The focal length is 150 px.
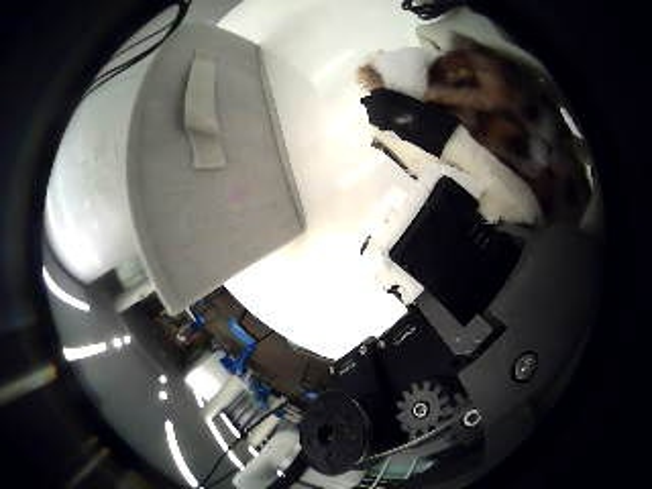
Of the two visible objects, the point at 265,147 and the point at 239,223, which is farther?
the point at 265,147

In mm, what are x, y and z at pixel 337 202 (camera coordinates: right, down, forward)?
(16, -42, 162)

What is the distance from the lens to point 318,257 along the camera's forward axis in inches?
7.86

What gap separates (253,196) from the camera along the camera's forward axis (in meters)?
0.127

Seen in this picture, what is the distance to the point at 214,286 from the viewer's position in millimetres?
90

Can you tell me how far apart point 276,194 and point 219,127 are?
84 mm

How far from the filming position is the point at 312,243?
0.643ft

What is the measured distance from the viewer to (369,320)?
20.0 centimetres

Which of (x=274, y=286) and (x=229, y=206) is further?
(x=274, y=286)

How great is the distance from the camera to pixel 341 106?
121mm

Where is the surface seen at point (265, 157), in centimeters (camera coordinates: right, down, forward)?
(-5.9, -8.6, 14.1)

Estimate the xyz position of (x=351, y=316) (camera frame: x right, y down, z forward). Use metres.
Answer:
(0.043, 0.113, 0.212)

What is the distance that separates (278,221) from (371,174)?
0.338ft

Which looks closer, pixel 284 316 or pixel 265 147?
pixel 265 147

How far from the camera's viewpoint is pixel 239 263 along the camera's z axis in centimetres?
10.9

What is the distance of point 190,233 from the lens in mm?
78

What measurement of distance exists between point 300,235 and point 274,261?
9.0 centimetres

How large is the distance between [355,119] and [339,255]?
0.492 ft

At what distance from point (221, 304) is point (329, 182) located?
12.806 ft

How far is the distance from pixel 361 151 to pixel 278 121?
112 mm

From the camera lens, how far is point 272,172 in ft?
0.485

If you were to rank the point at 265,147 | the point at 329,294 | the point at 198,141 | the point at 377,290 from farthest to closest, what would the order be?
the point at 329,294 → the point at 377,290 → the point at 265,147 → the point at 198,141

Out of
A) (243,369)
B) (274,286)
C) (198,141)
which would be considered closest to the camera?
(198,141)
